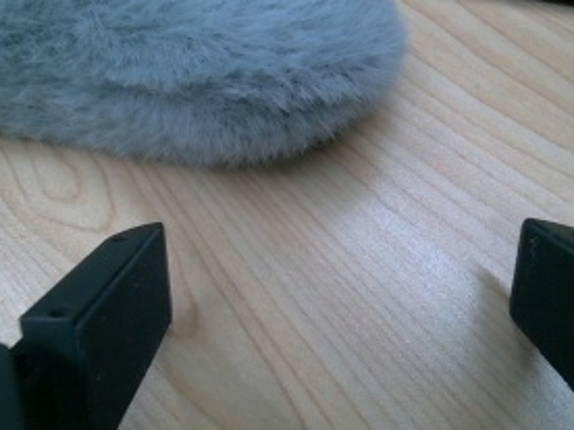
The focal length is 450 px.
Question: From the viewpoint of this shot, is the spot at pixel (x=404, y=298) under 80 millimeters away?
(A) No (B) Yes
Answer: (A) No

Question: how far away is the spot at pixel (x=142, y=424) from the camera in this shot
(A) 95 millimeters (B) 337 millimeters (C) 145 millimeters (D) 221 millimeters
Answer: (A) 95 millimeters

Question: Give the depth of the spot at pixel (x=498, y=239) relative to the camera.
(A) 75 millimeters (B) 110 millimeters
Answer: (B) 110 millimeters

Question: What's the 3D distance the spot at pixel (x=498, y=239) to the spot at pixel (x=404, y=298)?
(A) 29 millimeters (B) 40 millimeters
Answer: (A) 29 millimeters

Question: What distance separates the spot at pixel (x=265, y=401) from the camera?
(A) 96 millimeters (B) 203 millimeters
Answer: (A) 96 millimeters

